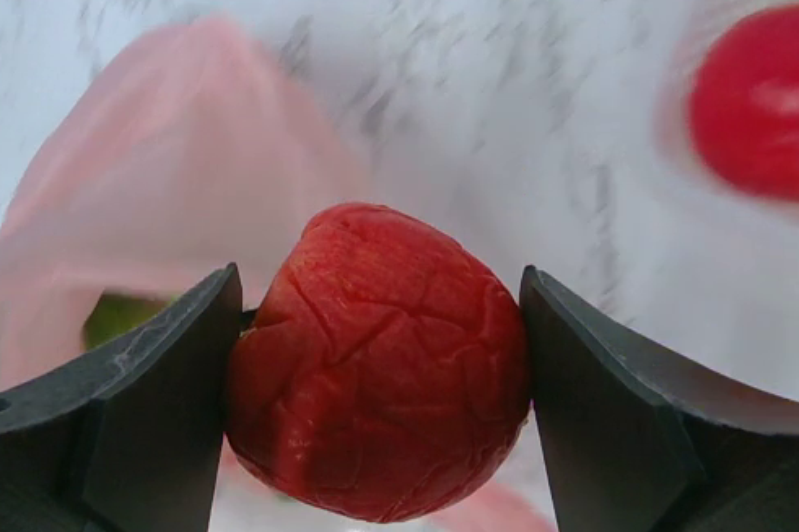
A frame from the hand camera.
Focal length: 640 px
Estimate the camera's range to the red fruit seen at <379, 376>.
4.4 in.
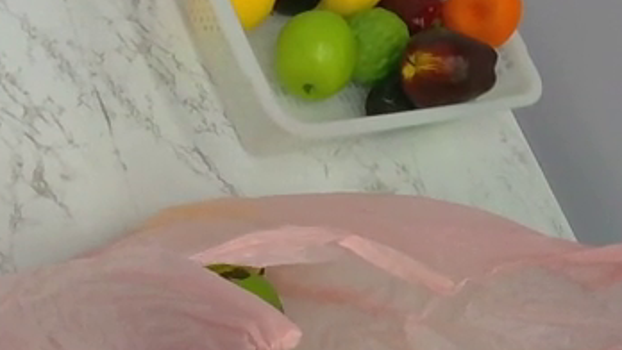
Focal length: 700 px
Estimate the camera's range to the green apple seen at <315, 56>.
25.1 in.
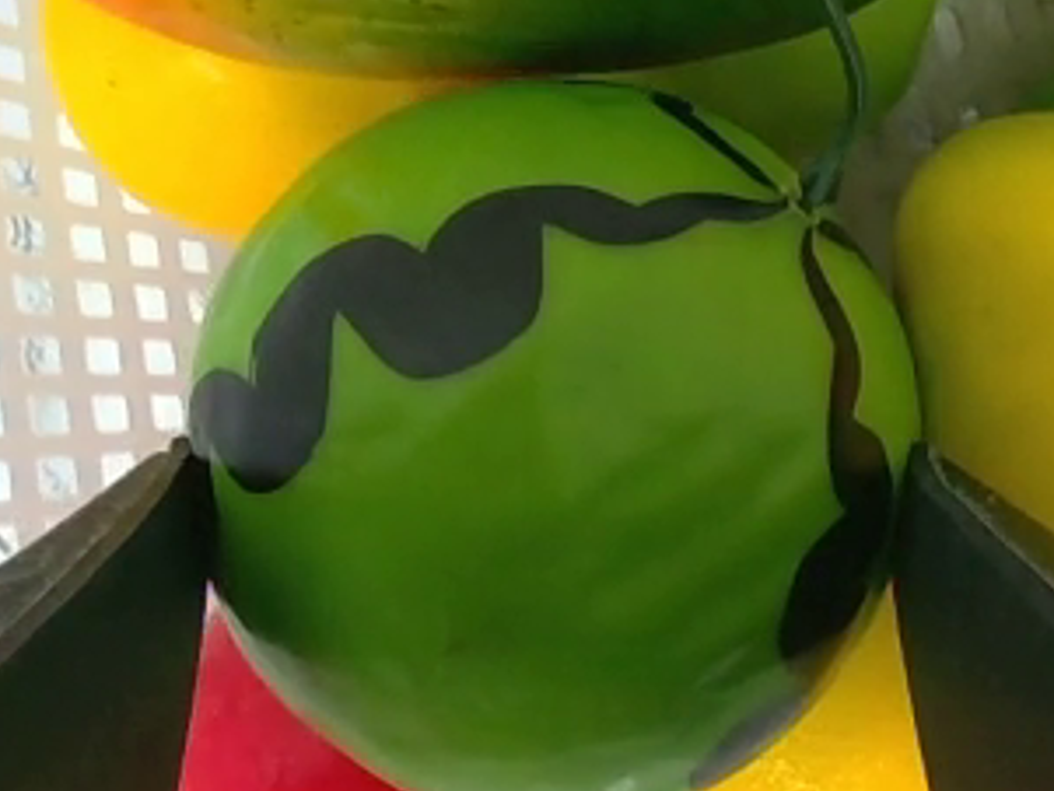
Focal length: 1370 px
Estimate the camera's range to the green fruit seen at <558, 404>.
4.9 in.
